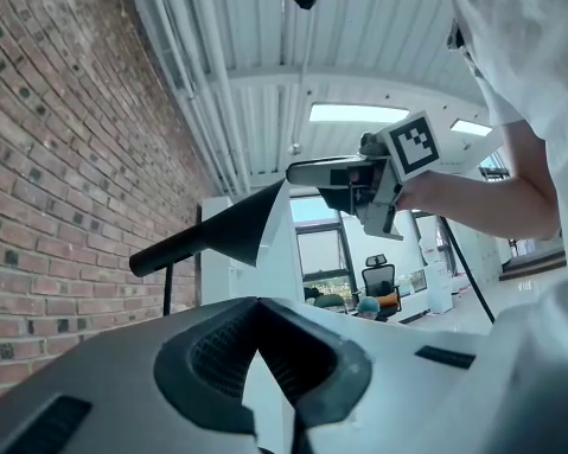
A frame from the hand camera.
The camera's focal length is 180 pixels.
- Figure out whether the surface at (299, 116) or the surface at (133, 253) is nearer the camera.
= surface at (133, 253)
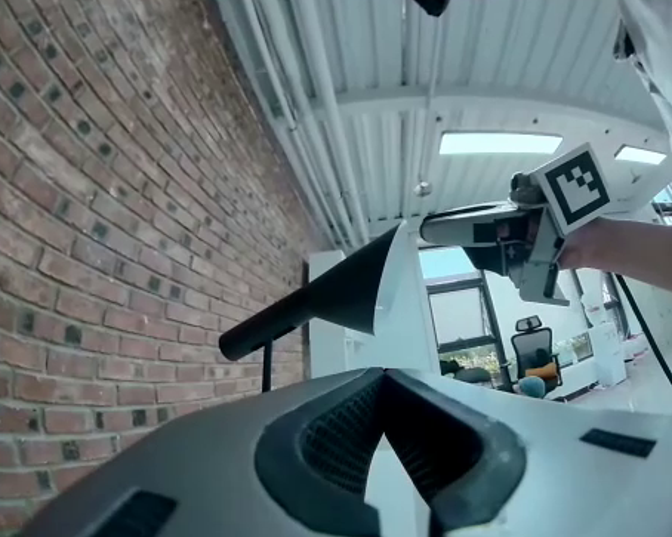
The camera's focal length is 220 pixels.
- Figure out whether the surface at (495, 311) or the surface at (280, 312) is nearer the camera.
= surface at (280, 312)
